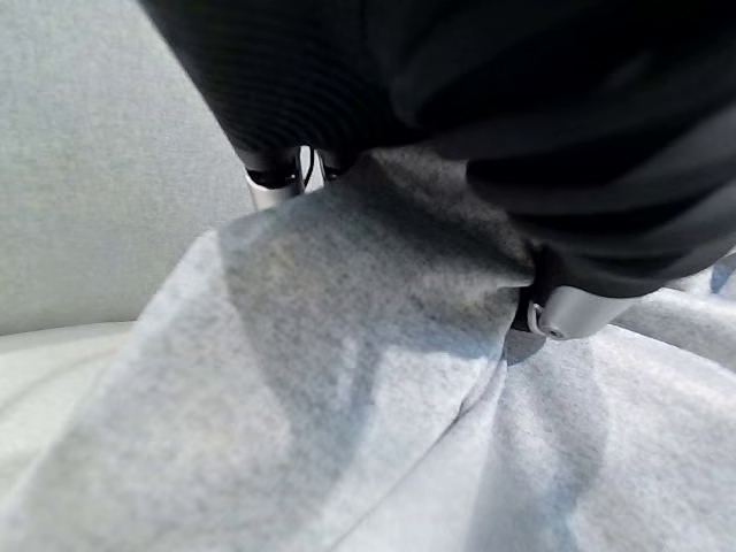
From where the picture was taken, the spot at pixel (199, 499) is about 76 millimetres away.
In this photo, of the spot at pixel (344, 319) and the spot at pixel (253, 106), the one closer to the camera is the spot at pixel (253, 106).
Of the spot at pixel (211, 457) and the spot at pixel (605, 513), the camera is farther from the spot at pixel (605, 513).
Of the spot at pixel (22, 154) and the spot at pixel (368, 274), the one farther from the camera is the spot at pixel (22, 154).
